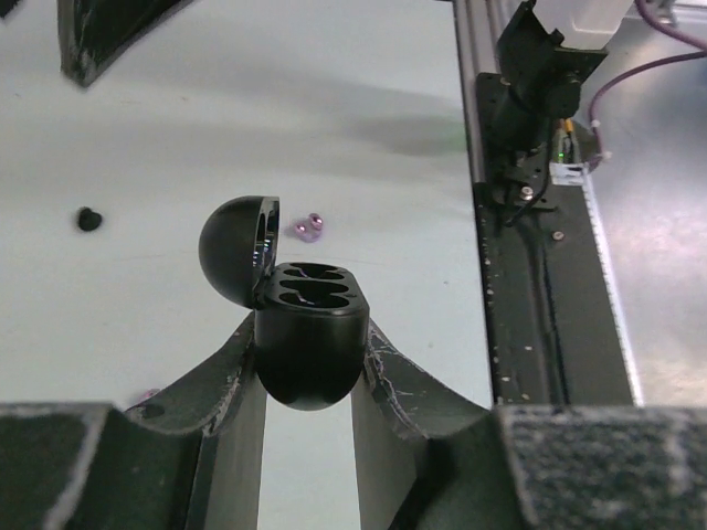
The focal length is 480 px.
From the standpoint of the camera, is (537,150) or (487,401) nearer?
(487,401)

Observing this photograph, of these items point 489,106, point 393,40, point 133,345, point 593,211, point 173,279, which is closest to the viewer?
point 133,345

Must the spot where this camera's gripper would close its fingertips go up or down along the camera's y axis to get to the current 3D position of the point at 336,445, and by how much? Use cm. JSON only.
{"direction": "down", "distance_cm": 12.6}

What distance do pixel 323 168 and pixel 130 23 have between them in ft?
1.065

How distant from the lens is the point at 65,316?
1.323 ft

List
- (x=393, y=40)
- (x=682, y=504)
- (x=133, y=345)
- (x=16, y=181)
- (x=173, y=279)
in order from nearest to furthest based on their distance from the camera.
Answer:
(x=682, y=504) → (x=133, y=345) → (x=173, y=279) → (x=16, y=181) → (x=393, y=40)

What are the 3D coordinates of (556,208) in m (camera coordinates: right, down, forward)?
(0.212, -0.060, 0.515)

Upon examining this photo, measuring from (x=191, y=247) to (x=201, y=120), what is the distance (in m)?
0.166

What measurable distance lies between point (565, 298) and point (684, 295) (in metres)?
0.124

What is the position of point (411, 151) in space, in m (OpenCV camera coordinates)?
(0.064, -0.127, 0.539)

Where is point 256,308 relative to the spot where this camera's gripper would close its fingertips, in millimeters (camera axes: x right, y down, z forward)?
(-7, -10, -53)

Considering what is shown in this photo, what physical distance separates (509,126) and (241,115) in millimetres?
294

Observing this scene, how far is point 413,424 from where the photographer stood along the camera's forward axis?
2.68 inches

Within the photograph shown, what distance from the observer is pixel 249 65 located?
0.576 meters

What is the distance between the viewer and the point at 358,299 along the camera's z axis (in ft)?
0.325

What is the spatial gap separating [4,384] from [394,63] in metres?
0.544

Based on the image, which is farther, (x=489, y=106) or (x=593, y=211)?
(x=489, y=106)

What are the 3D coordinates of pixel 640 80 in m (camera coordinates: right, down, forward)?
(0.366, -0.237, 0.633)

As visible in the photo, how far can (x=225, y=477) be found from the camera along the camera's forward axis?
66 mm

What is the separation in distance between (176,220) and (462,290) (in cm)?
28.9

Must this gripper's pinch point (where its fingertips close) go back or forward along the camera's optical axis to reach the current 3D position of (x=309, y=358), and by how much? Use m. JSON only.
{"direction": "back", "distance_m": 0.057}

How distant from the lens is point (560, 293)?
46.9 cm

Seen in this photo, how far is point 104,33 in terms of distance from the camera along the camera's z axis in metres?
0.190

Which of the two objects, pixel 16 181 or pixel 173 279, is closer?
pixel 173 279

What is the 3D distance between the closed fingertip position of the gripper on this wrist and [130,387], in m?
0.303

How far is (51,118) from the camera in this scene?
50.4 cm

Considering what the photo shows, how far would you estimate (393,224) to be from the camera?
48.9cm
